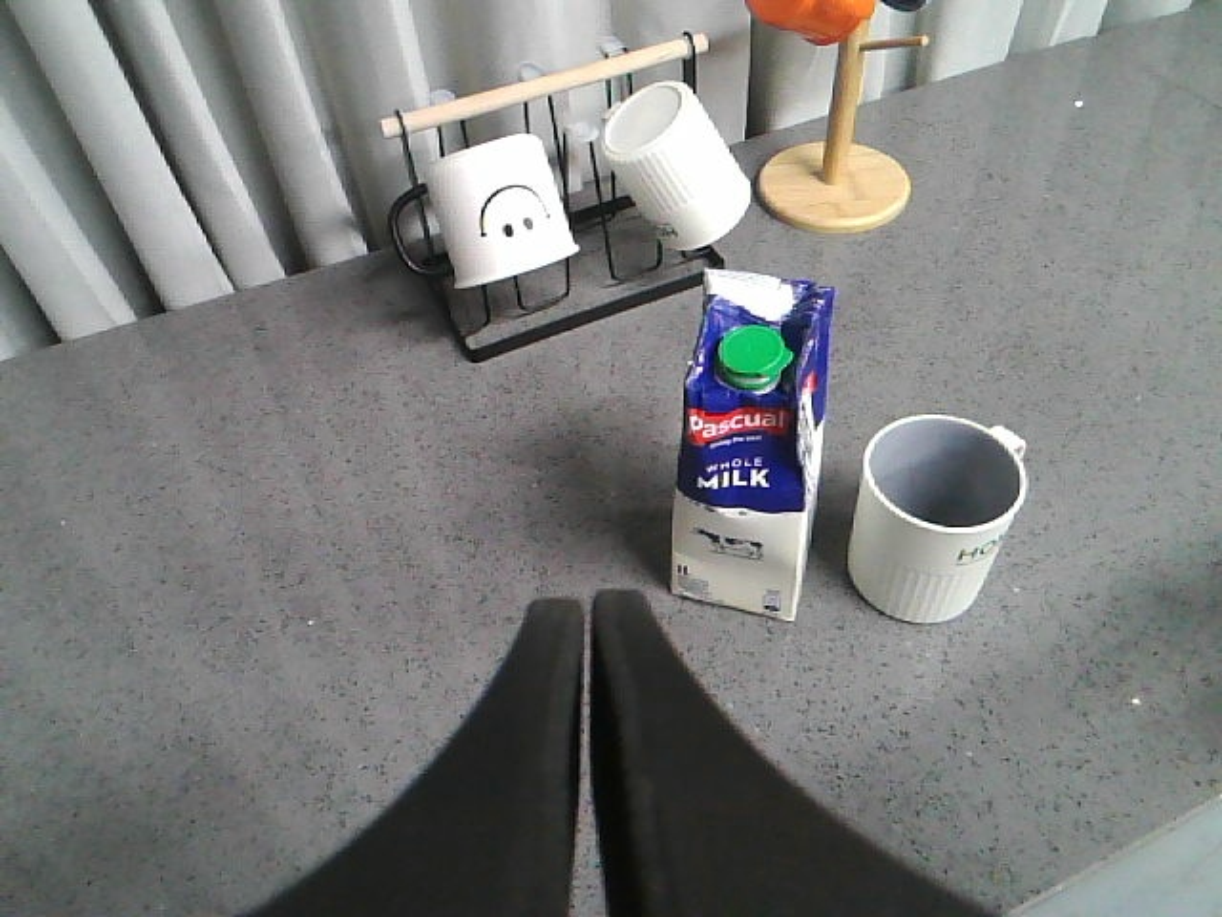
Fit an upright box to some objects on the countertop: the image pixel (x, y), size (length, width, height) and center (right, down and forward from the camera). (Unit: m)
milk carton: [743, 511], [0.074, 0.072, 0.195], [0.076, 0.003, 0.509] m

